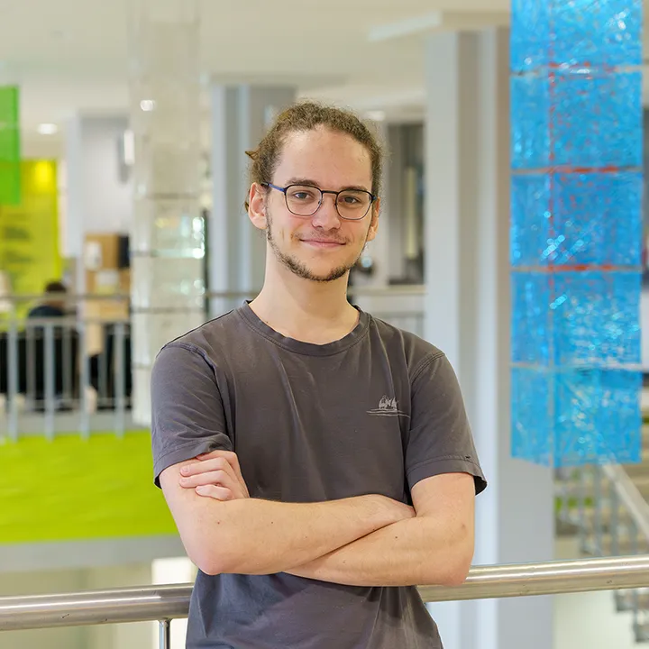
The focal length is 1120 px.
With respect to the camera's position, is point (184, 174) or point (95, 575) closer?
point (184, 174)

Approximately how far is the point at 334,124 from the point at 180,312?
5190mm

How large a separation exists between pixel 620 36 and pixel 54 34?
4.27 meters

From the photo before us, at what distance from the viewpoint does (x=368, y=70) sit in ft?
32.0

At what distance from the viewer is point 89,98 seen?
11.7 m

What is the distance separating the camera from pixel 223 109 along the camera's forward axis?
10.1 meters

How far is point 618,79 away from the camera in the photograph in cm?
523

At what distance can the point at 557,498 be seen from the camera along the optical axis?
34.7 ft

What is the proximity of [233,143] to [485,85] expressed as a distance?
3486 mm

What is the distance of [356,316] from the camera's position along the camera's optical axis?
1837 millimetres

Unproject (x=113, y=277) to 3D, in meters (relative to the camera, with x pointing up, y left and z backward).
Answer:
(0.56, 2.49, -13.20)

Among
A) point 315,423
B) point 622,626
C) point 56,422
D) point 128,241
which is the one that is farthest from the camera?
point 128,241

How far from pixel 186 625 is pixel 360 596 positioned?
299mm

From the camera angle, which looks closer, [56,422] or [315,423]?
[315,423]

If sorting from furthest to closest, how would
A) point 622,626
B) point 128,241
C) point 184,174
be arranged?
point 128,241 → point 184,174 → point 622,626

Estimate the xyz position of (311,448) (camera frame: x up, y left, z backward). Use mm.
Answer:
(-190, 20, -1719)

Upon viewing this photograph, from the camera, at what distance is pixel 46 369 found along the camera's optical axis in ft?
28.6

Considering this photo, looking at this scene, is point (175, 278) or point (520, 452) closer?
point (520, 452)

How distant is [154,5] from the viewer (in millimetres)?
6277

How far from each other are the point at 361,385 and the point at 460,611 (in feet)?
19.6

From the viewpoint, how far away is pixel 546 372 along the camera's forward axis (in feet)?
18.1

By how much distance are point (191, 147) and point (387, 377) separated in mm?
4997

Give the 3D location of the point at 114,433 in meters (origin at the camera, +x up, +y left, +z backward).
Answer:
(-0.88, 1.69, -9.04)
